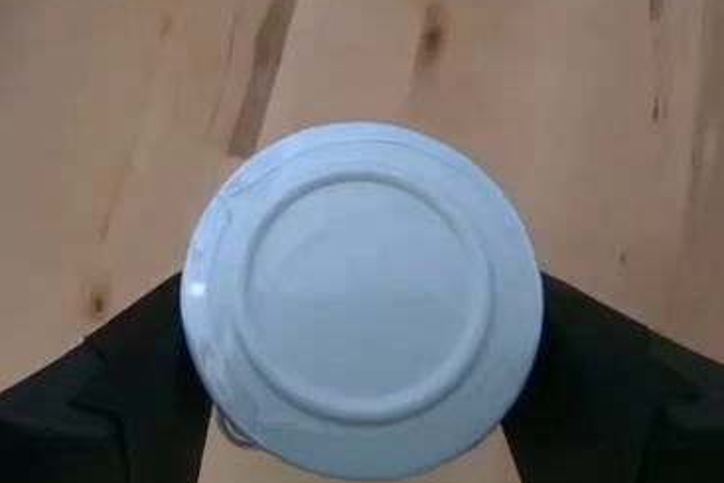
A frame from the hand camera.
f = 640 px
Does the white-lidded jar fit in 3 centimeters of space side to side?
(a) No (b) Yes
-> a
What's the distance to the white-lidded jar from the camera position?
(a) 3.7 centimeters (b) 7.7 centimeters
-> b
